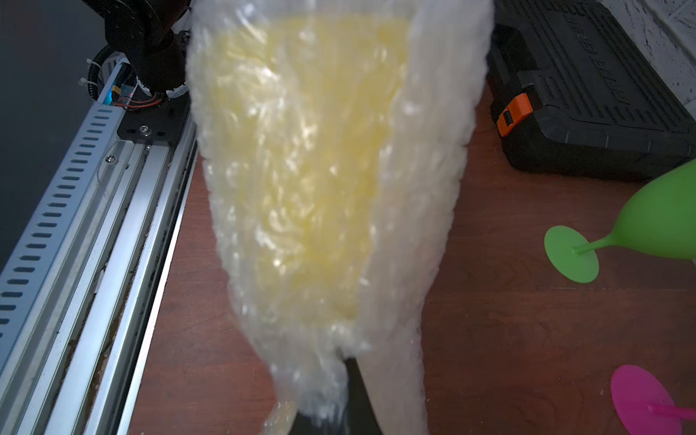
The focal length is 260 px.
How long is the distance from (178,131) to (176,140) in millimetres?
12

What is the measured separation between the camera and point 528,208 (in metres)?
0.36

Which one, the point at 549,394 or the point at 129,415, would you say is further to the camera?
the point at 549,394

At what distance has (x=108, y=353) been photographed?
0.761 ft

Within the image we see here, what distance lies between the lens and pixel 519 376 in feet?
0.91

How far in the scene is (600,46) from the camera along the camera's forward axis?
1.429ft

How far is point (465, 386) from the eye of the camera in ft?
0.87

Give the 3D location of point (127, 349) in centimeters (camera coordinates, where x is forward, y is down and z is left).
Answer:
(23.7, 11.8, 21.1)

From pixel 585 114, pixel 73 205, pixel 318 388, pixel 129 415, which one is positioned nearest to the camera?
pixel 318 388

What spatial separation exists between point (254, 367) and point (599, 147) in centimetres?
48.7

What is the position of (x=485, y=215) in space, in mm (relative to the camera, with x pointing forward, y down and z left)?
(346, -3, -180)

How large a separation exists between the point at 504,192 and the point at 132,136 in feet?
1.62

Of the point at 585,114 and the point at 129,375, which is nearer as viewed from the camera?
the point at 129,375

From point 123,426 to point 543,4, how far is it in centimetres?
78.2

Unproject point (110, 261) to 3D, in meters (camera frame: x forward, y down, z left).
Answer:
(0.256, 0.043, 0.248)

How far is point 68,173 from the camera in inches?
11.04

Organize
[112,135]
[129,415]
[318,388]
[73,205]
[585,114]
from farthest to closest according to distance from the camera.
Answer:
1. [585,114]
2. [112,135]
3. [73,205]
4. [129,415]
5. [318,388]

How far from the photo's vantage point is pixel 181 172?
1.022 ft

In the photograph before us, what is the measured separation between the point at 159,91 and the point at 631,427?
0.65m

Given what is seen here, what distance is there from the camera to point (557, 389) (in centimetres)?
27.9

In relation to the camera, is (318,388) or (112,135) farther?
(112,135)

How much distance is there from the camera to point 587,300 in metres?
0.32

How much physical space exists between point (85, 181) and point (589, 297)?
61.1 cm
